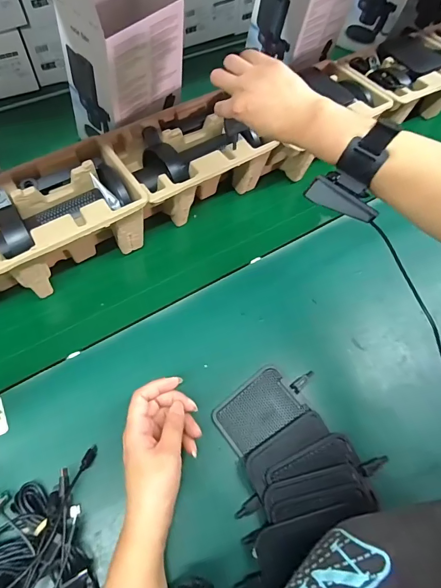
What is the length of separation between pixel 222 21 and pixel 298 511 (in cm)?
90.5

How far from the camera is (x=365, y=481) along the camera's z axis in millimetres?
431

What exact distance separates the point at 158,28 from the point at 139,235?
0.932ft

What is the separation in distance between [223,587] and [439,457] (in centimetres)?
26.6

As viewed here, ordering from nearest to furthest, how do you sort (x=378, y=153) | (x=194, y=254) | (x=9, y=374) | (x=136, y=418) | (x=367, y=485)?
(x=378, y=153) → (x=136, y=418) → (x=367, y=485) → (x=9, y=374) → (x=194, y=254)

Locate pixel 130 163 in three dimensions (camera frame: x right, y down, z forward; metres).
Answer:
(-0.138, -0.199, 0.526)

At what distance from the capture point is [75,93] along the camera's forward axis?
0.52 meters

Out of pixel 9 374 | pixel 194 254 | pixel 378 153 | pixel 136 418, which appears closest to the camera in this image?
pixel 378 153

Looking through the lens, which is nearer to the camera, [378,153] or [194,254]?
[378,153]

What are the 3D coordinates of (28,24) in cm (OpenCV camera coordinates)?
(-33.1, -46.3, 53.9)

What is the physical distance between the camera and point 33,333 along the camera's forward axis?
495mm

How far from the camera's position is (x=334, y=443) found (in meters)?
0.44

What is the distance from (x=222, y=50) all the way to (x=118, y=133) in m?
0.53

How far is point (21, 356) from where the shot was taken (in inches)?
19.22

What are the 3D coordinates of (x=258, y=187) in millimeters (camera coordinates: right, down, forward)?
(63, -184, 620)

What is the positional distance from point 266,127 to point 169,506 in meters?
0.37

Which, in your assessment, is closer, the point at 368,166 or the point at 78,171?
the point at 368,166

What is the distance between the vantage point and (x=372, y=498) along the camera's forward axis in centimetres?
42.8

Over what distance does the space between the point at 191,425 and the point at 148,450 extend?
0.06m

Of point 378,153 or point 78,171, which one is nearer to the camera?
point 378,153

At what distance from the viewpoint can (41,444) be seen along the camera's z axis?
1.337 ft

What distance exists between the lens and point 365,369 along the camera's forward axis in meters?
0.51

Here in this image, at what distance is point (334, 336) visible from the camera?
0.52 m
